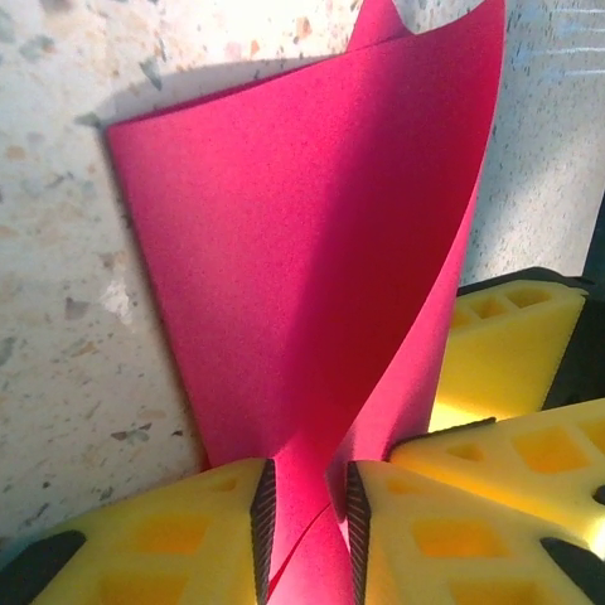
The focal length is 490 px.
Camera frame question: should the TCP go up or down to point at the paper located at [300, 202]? Up.
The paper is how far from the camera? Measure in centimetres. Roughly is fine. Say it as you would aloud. Eight centimetres.
